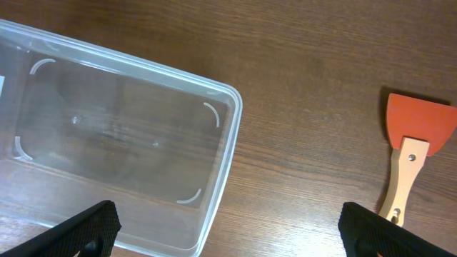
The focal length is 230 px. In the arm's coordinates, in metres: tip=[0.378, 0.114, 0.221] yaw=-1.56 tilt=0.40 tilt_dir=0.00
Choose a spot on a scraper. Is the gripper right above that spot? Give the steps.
Scraper: pixel (421, 120)
Where the gripper would land: (226, 148)
Error right in the image: about 0.260 m
Error up in the image: about 0.040 m
Image right, in the arm's axes = (cos(yaw), sin(yaw)) = (cos(-1.56), sin(-1.56)) = (0.011, -1.000)
Image up, in the arm's axes = (-sin(yaw), cos(yaw)) = (1.000, 0.011)
Move = error right * image right + error up * image up = 0.260 * (0.011, -1.000) + 0.040 * (1.000, 0.011) = (0.043, -0.260) m
Goal = tip + move = (0.378, 0.114) + (0.043, -0.260) = (0.421, -0.146) m
Distance to move = sqrt(0.043^2 + (-0.260)^2) = 0.264 m
Lined up (within 0.02 m)? 0.264 >= 0.02, so no
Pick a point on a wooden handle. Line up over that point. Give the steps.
Wooden handle: pixel (408, 157)
Where the gripper would land: (226, 148)
Error right in the image: about 0.247 m
Error up in the image: about -0.011 m
Image right, in the arm's axes = (cos(yaw), sin(yaw)) = (cos(-1.56), sin(-1.56)) = (0.011, -1.000)
Image up, in the arm's axes = (-sin(yaw), cos(yaw)) = (1.000, 0.011)
Move = error right * image right + error up * image up = 0.247 * (0.011, -1.000) + (-0.011) * (1.000, 0.011) = (-0.008, -0.247) m
Goal = tip + move = (0.378, 0.114) + (-0.008, -0.247) = (0.370, -0.133) m
Distance to move = sqrt((-0.008)^2 + (-0.247)^2) = 0.247 m
Lined up already (within 0.02 m)? 0.247 >= 0.02, so no
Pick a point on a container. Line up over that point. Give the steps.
Container: pixel (119, 125)
Where the gripper would land: (226, 148)
Error right in the image: about -0.151 m
Error up in the image: about 0.032 m
Image right, in the arm's axes = (cos(yaw), sin(yaw)) = (cos(-1.56), sin(-1.56)) = (0.011, -1.000)
Image up, in the arm's axes = (-sin(yaw), cos(yaw)) = (1.000, 0.011)
Move = error right * image right + error up * image up = -0.151 * (0.011, -1.000) + 0.032 * (1.000, 0.011) = (0.030, 0.151) m
Goal = tip + move = (0.378, 0.114) + (0.030, 0.151) = (0.408, 0.265) m
Distance to move = sqrt(0.030^2 + 0.151^2) = 0.154 m
Lined up already (within 0.02 m)? 0.154 >= 0.02, so no
